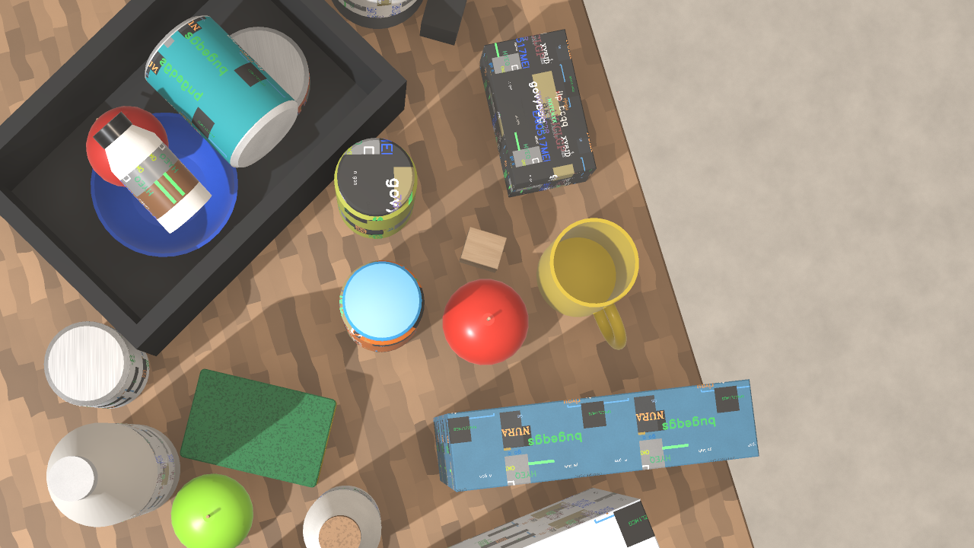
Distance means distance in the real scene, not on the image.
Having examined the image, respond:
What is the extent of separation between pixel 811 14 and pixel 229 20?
3.993ft

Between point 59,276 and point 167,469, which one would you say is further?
point 59,276

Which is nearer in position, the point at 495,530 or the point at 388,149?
the point at 388,149

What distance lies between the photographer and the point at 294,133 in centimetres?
145.6

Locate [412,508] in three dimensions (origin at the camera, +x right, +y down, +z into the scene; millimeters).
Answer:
(-63, 199, 1435)

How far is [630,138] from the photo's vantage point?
2414 mm

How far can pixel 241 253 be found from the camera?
4.476ft

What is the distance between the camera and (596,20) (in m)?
2.43

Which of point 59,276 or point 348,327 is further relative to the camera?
point 59,276

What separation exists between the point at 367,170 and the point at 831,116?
128.0 centimetres

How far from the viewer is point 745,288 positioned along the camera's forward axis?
2405 mm

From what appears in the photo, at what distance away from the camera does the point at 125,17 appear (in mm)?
1338

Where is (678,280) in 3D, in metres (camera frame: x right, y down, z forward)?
(0.272, 0.009, 2.399)

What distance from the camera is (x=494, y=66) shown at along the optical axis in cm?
140.1

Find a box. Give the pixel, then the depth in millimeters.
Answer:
[596, 435], 1160 millimeters

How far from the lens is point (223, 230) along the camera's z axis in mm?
1444

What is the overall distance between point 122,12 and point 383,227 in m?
0.27

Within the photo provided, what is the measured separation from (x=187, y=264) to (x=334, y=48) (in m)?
0.22
